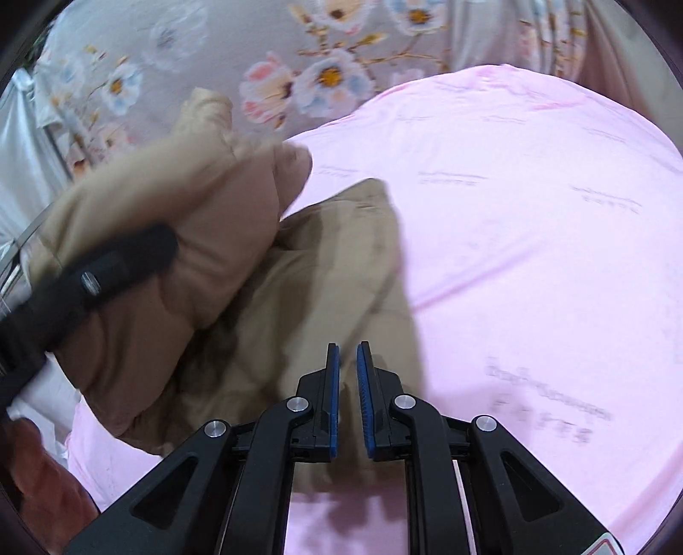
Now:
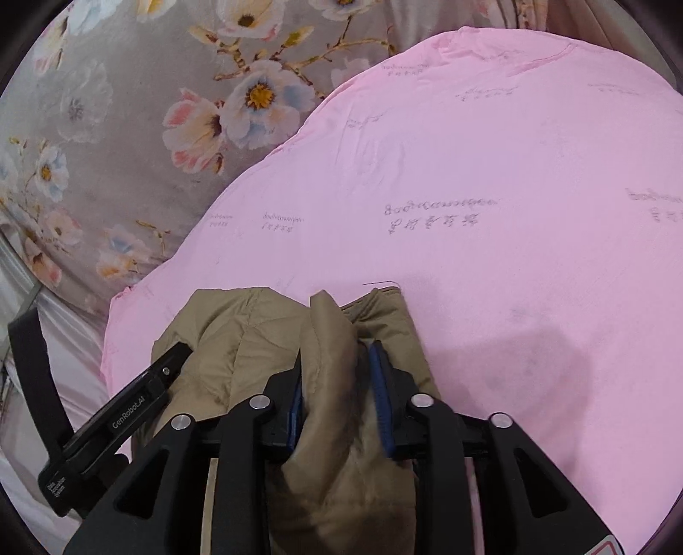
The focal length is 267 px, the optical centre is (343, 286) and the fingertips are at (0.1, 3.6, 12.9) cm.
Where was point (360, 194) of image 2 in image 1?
[402, 163]
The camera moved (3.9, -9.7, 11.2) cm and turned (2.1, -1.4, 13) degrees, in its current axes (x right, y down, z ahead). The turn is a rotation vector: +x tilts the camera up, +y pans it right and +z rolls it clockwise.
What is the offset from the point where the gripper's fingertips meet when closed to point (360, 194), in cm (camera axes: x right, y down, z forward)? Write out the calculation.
In image 1: (402, 163)
Lens distortion: too large to triangulate
Depth by eye ≈ 26.1 cm
Right of the camera ≈ 1.7 cm
Down from the camera ≈ -9.4 cm
Offset = (right, down, depth) - fingertips = (1.7, -9.4, 26.1) - (0.1, 3.6, 12.9) = (1.6, -13.0, 13.2) cm
If I closed now, would that point be between the fingertips? no
